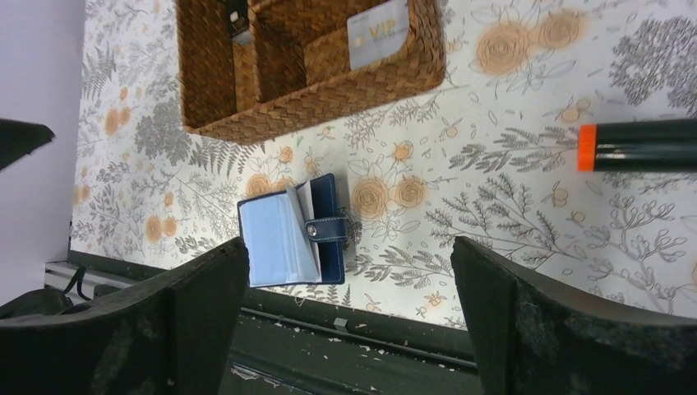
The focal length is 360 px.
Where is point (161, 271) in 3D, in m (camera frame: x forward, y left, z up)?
(0.508, 0.274, -0.100)

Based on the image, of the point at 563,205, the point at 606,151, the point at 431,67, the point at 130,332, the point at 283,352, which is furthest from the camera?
the point at 283,352

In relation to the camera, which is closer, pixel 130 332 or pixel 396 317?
pixel 130 332

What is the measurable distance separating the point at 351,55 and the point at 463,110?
123 millimetres

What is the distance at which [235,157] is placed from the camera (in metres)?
0.440

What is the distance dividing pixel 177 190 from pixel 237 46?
0.212m

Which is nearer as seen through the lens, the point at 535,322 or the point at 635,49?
the point at 535,322

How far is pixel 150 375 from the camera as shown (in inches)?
3.07

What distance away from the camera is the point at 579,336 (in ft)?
0.217

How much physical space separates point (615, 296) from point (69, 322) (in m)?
0.302

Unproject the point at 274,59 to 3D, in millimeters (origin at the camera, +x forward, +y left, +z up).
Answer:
(347, 75, 139)

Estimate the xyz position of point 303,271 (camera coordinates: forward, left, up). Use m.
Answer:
(0.360, 0.049, -0.071)

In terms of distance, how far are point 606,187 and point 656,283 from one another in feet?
0.232

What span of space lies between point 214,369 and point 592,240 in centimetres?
26.1

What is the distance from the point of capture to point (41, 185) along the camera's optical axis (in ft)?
2.232

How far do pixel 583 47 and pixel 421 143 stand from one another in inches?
5.51

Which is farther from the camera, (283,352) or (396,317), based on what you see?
(283,352)

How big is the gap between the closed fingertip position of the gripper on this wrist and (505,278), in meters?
0.067

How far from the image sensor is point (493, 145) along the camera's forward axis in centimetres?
29.2

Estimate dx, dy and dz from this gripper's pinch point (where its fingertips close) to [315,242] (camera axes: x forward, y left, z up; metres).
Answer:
(0.173, 0.032, -0.019)

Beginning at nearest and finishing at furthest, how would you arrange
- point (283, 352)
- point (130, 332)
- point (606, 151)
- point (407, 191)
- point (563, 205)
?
1. point (130, 332)
2. point (606, 151)
3. point (563, 205)
4. point (407, 191)
5. point (283, 352)

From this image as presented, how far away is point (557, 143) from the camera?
268mm

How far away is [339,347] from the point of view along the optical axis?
0.355 meters

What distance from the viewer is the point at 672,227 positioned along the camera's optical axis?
9.18 inches

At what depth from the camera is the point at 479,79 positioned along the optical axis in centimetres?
29.9

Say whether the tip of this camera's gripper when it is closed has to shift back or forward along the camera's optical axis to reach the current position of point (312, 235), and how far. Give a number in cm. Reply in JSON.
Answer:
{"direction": "forward", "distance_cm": 17.4}

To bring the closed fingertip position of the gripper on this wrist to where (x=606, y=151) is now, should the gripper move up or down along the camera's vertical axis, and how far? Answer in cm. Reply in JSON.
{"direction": "up", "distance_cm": 5.0}
